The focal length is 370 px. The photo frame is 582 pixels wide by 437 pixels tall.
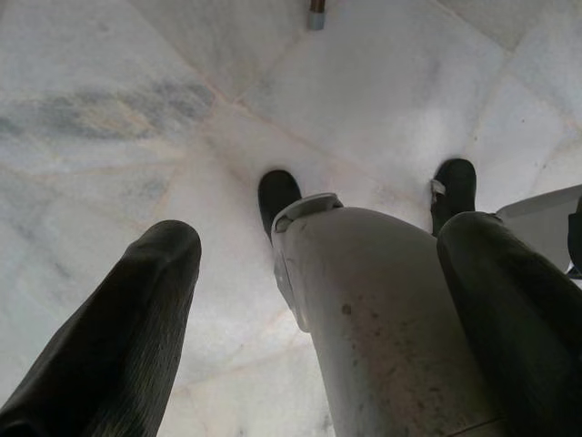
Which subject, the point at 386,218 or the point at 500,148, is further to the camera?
the point at 500,148

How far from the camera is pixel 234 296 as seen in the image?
573mm

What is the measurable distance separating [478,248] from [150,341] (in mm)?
70

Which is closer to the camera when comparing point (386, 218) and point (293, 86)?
point (386, 218)

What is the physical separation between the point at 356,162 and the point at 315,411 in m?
0.42

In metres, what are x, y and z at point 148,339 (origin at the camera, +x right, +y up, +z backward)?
(-0.025, -0.021, -0.065)

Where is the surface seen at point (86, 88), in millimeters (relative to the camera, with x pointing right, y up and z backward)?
(-284, 177, -506)

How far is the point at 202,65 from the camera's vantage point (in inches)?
20.13

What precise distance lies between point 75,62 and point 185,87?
14.8 centimetres

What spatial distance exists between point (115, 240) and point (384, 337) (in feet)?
1.75

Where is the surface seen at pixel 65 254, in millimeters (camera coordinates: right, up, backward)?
(-340, -55, -549)

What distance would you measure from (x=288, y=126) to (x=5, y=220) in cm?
43.4

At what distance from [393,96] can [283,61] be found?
6.60 inches

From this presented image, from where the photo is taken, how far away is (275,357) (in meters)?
0.60

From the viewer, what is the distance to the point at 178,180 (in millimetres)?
540

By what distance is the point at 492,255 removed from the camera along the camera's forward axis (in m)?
0.08

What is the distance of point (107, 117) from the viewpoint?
1.690 feet

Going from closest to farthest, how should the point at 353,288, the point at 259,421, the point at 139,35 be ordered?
1. the point at 353,288
2. the point at 139,35
3. the point at 259,421

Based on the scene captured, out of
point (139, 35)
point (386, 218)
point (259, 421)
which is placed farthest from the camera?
point (259, 421)

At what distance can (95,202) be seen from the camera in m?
0.54

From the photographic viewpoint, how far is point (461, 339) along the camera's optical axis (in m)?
0.09

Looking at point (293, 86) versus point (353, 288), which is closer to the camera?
point (353, 288)

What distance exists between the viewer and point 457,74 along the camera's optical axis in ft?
1.79
